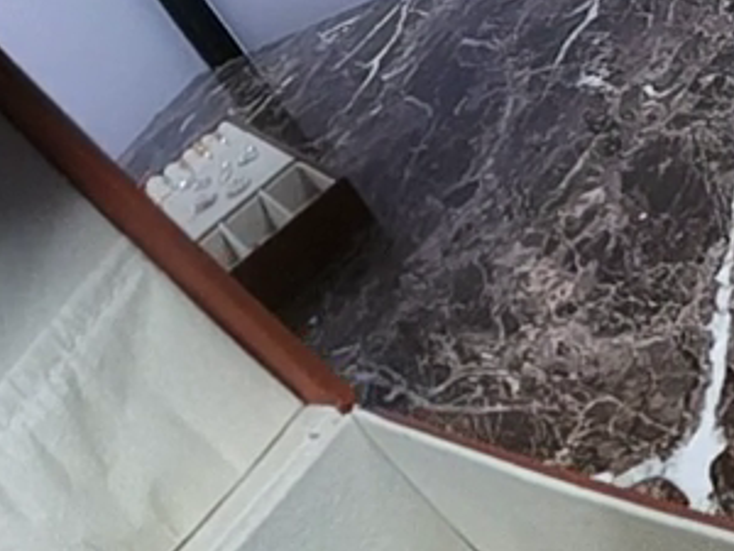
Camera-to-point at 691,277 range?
0.231 metres
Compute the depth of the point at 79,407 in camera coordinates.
0.170 metres
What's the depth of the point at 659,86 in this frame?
0.313 metres
